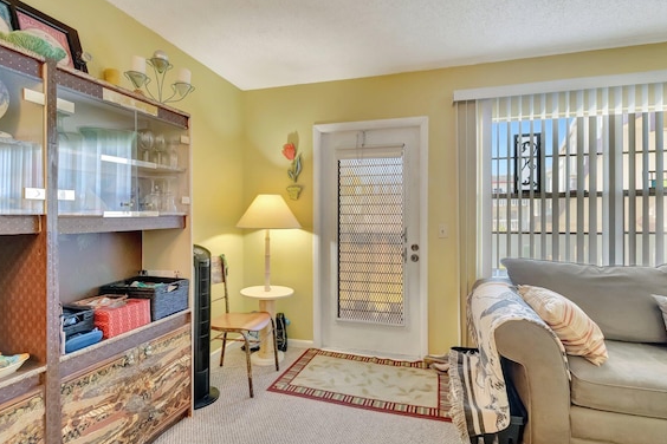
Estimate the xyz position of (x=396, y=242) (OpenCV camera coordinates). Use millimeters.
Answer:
(548, 178, 2882)

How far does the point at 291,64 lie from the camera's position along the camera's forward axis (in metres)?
2.73

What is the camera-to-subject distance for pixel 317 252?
120 inches

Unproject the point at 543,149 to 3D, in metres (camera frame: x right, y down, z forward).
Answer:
(1.59, -0.55, 2.50)

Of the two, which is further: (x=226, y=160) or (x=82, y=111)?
(x=226, y=160)

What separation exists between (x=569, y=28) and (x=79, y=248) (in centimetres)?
321

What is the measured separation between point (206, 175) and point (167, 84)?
696 millimetres

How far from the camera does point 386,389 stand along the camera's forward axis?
2.35 metres

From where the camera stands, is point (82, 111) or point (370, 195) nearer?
point (82, 111)

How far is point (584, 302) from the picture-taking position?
6.68ft

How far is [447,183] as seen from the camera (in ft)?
8.98

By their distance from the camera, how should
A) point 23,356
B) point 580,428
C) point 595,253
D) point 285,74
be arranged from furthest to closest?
point 285,74 > point 595,253 > point 580,428 > point 23,356

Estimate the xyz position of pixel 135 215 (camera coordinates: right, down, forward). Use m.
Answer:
(-1.00, -0.03, 1.74)

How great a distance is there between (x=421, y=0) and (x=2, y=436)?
2670 millimetres

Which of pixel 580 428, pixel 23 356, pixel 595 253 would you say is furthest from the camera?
pixel 595 253

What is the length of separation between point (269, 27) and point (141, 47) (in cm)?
82

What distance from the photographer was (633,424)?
1497 mm

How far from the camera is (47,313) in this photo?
4.34 ft

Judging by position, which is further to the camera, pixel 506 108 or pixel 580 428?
pixel 506 108

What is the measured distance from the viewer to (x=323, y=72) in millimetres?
2872

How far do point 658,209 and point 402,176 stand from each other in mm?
1794

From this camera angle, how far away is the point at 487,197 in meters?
2.64

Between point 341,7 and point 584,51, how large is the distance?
1.85 meters
